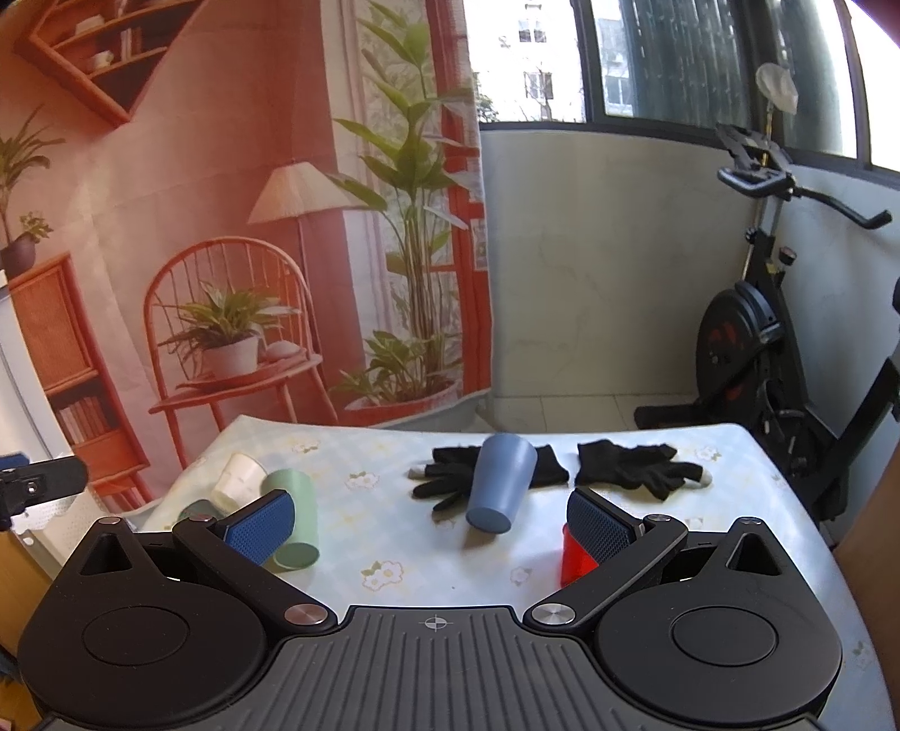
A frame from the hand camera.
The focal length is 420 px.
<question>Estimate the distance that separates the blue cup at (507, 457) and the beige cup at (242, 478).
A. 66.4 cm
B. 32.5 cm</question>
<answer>B. 32.5 cm</answer>
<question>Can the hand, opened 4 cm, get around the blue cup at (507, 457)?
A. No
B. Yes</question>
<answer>A. No</answer>
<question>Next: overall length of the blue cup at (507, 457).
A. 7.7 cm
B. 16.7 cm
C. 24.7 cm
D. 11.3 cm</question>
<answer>D. 11.3 cm</answer>
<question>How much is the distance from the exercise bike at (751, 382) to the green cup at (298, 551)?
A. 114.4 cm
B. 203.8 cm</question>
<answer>A. 114.4 cm</answer>
